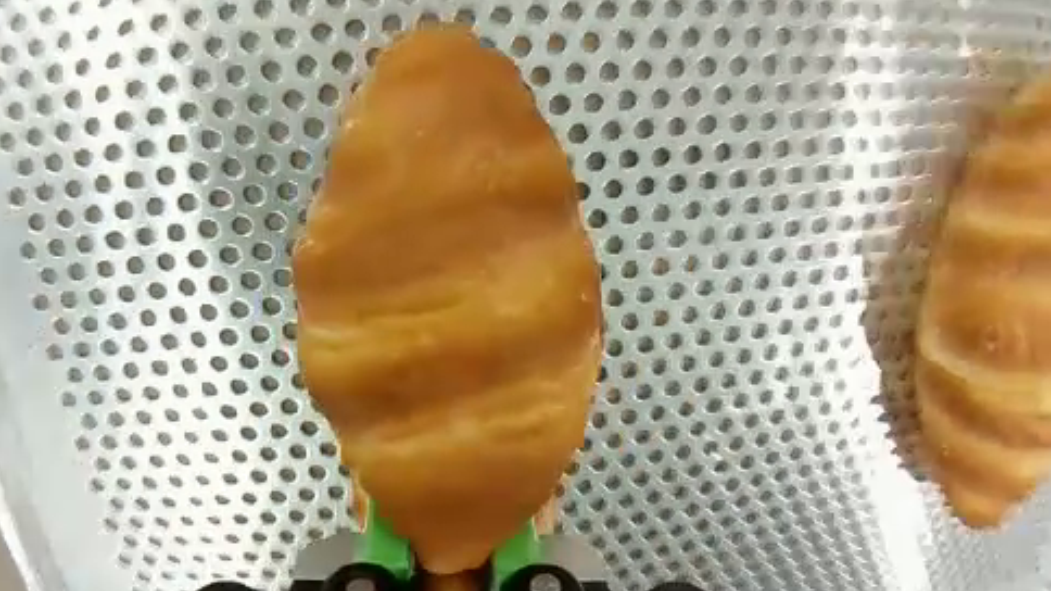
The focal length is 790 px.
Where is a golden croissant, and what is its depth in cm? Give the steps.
Location: (441, 261)
Edges: (431, 29), (464, 571)
Size in pixels = sqrt((464 - 431)^2 + (571 - 29)^2) = 543 px
Physical size ≈ 8.4 cm
Depth = focal length * physical size / size in pixels = 790 * 8.4 / 543 = 12.2 cm
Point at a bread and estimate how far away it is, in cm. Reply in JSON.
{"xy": [1021, 316], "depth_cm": 16.4}
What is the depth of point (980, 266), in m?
0.172
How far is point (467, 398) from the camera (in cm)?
11.1
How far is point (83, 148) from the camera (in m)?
0.174
